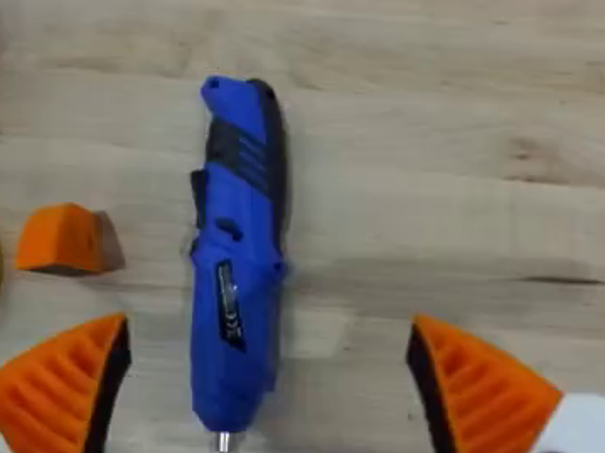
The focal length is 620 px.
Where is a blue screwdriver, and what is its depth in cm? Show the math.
Pixel: (240, 182)
Opposite edges: (239, 81), (239, 433)
Span in the image = 433 − 81 = 352 px
True span ≈ 20.1 cm
Distance = focal length × true span / span in the image = 620 × 20.1 / 352 = 35.4 cm
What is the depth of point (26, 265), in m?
0.299
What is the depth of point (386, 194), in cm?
38.1
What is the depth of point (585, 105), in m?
0.378
